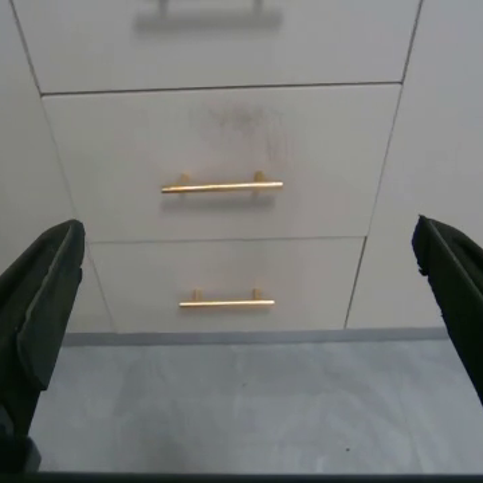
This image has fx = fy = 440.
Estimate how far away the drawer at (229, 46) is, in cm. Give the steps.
Real size ≈ 39.0 cm
Opposite edges: (27, 46), (408, 46)
Size in the image = 408 - 27 = 381 px
Distance = focal length * real size / size in the image = 440 * 39.0 / 381 = 45.0 cm
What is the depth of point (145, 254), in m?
0.65
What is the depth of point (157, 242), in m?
0.64
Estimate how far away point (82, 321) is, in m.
0.76
